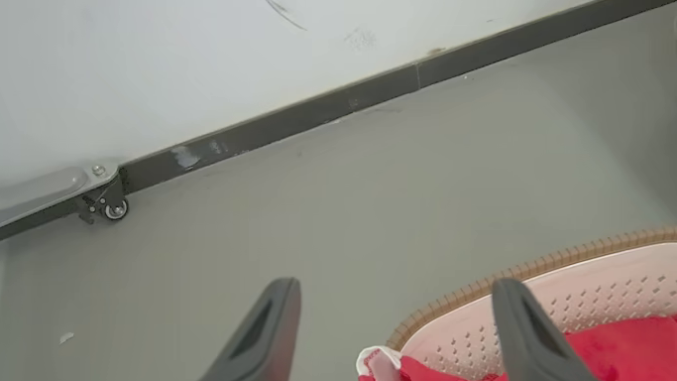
In this picture, how far from the camera is the clothing seen at (666, 375)? Measure in cm. Answer: 29.0cm
Is point (616, 90) less than 44cm away from where the picture was taken? Answer: Nope
Let me know the depth of point (434, 333). Measure in cm. Answer: 35.1cm
In this image, is point (125, 56) over 40cm away from the camera? Answer: Yep
Which has the larger depth value, point (334, 268) or point (527, 359)? Answer: Point (334, 268)
I'd like the distance from the camera to point (669, 128). Measure in cm. Answer: 60.1cm
